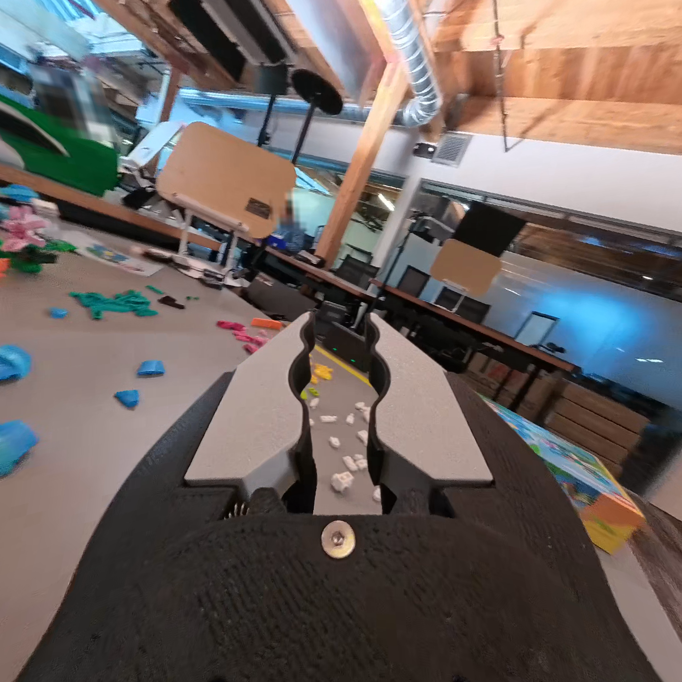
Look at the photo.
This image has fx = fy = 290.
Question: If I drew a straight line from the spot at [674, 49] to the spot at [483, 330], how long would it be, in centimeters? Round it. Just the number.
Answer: 300

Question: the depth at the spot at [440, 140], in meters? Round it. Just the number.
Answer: 3.84

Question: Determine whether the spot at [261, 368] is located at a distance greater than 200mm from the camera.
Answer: Nope

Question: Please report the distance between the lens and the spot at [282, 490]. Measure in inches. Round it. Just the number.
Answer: 3

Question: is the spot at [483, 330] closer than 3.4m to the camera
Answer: Yep

